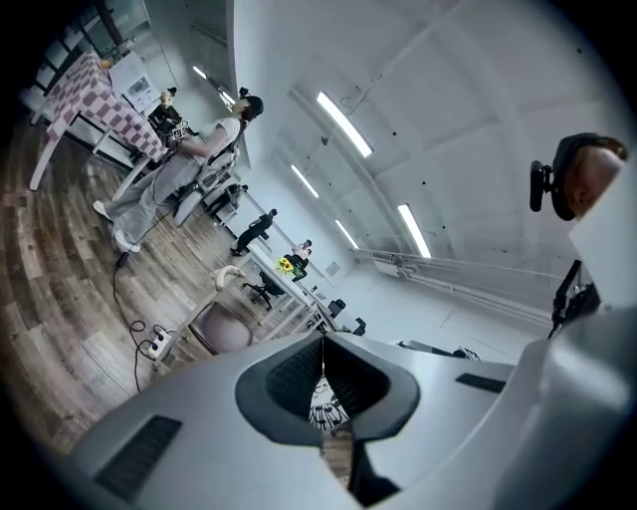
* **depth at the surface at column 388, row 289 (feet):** 14
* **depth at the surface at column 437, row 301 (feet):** 10
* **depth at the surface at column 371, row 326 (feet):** 12
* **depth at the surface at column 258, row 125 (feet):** 10
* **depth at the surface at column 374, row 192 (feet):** 11
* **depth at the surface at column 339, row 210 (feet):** 16
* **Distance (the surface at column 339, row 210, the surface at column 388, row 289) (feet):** 10
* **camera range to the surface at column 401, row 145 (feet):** 7
